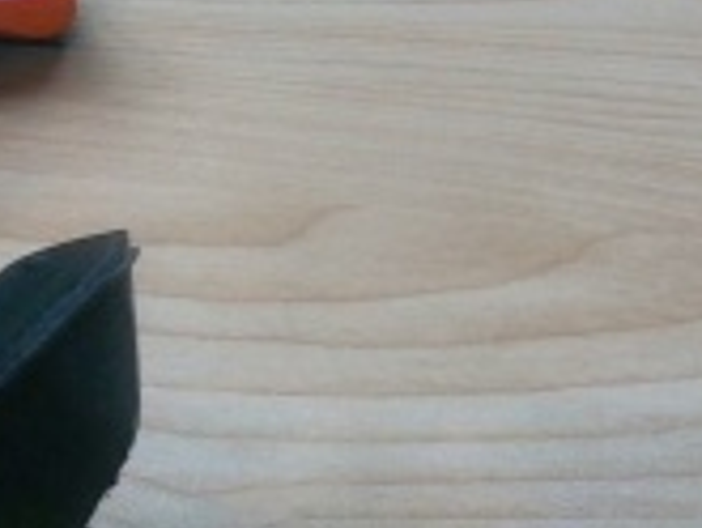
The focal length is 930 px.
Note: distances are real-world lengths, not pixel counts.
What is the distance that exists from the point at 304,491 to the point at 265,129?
0.090 m

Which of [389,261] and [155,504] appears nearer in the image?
[155,504]

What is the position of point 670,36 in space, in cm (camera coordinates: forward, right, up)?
(23.1, 8.2, 5.8)

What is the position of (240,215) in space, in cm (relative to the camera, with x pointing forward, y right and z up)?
(18.3, -2.1, 1.0)

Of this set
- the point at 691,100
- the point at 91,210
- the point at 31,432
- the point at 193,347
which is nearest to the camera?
the point at 31,432

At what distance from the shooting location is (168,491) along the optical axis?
5.48 inches

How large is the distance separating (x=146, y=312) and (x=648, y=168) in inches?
4.24

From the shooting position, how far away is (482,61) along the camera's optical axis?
0.222 metres

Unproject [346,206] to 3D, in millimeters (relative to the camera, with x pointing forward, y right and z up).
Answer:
(185, -1, 11)

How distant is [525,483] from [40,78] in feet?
0.476

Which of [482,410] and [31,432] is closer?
[31,432]

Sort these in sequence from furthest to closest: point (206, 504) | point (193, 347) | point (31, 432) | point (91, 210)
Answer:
point (91, 210) → point (193, 347) → point (206, 504) → point (31, 432)

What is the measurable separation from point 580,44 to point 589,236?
0.072m

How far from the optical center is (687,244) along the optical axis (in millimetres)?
177

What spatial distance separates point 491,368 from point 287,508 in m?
0.042

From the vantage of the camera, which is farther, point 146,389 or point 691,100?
point 691,100

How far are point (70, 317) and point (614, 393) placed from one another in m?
0.100

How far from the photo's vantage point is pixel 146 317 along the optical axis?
164 millimetres

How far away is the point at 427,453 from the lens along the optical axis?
0.472 ft

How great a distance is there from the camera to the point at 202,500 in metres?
0.138

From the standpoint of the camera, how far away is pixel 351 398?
0.151 metres

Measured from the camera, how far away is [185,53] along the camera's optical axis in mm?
224

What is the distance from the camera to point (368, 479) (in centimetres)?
14.1
